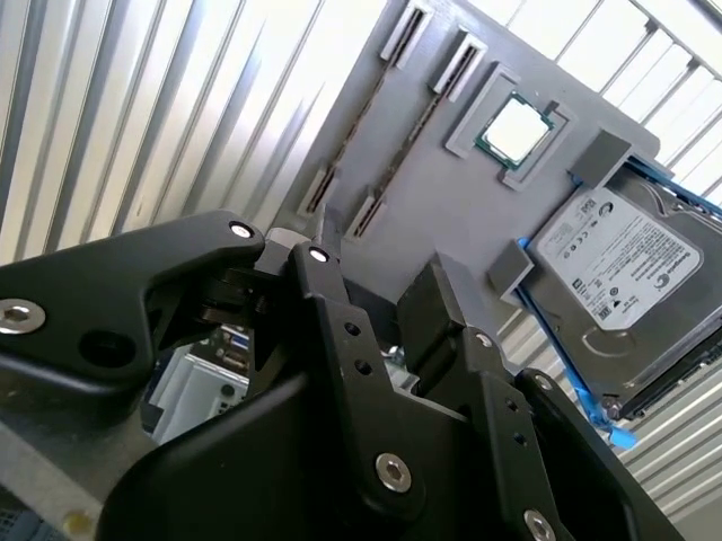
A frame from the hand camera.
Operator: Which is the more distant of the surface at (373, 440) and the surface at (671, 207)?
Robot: The more distant is the surface at (671, 207).
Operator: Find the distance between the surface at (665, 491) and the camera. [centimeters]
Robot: It's 50.0 cm away.
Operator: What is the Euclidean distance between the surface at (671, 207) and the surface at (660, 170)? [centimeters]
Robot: roughly 3.8 cm
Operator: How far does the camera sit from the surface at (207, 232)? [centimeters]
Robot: It's about 9.7 cm away.
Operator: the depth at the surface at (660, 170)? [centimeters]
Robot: 25.9 cm from the camera.
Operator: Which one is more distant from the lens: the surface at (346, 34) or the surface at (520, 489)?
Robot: That would be the surface at (346, 34).
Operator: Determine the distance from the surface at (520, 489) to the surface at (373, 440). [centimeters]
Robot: ~2.7 cm
